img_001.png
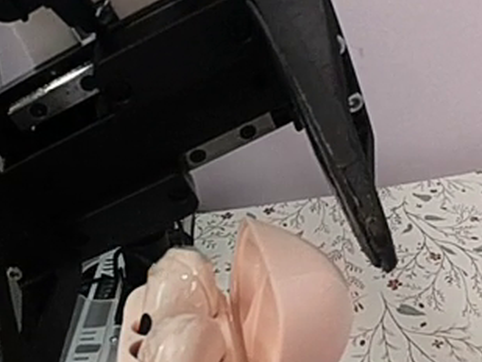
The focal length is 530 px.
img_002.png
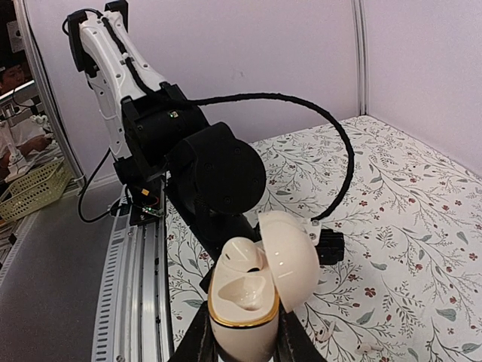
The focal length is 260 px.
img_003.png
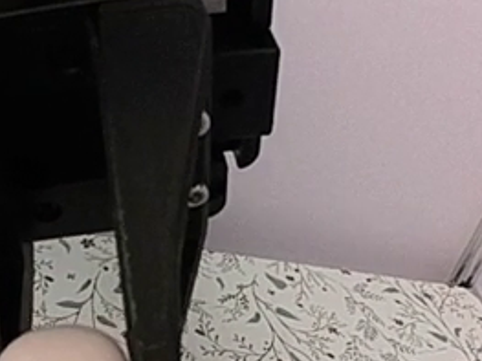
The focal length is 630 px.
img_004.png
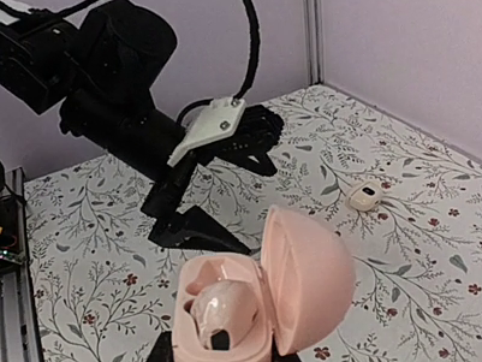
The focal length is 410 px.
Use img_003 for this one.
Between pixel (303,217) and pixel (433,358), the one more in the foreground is pixel (433,358).
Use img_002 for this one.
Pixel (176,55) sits 652 millimeters from the camera.
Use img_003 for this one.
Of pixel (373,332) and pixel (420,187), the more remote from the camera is pixel (420,187).
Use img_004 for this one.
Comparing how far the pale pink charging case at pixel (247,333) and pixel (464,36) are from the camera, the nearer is the pale pink charging case at pixel (247,333).
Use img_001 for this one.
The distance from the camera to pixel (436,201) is 760 millimeters.
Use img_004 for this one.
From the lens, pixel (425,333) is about 392 millimeters away.
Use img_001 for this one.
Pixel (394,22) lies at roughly 768 millimeters from the camera.
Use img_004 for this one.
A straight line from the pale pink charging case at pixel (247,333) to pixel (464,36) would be 684 millimeters long.
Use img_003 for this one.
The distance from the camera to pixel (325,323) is 718 millimeters.
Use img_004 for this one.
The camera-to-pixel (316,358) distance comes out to 392 millimeters.
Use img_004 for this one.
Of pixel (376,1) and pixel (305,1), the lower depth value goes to pixel (376,1).
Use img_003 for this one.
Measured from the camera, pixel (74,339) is 75 millimeters away.
